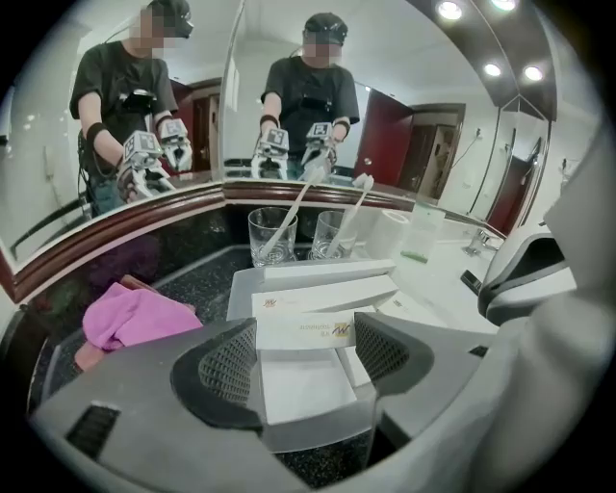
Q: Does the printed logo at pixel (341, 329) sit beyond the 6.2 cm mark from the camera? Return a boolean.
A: true
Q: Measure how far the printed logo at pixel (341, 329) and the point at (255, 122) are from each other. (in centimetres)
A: about 166.8 cm
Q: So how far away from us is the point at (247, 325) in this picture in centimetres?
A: about 9.5 cm
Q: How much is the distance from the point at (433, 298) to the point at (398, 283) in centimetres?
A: about 8.5 cm
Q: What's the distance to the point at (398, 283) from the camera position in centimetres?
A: about 25.9 cm
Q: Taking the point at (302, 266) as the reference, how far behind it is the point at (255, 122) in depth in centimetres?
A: about 94.5 cm
